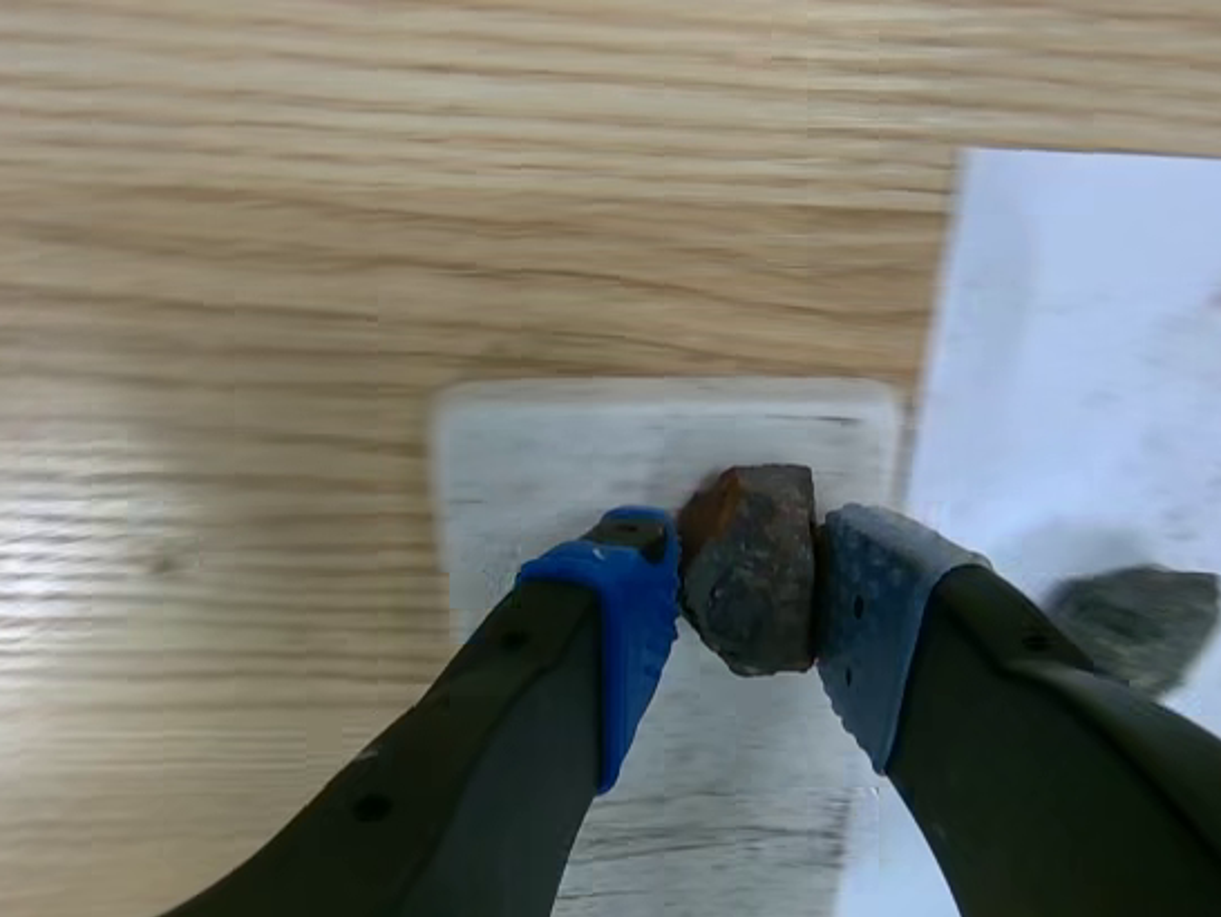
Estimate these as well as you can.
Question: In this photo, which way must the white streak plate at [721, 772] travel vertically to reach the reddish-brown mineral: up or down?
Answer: Up.

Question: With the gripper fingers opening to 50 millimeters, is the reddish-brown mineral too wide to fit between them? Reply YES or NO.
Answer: NO.

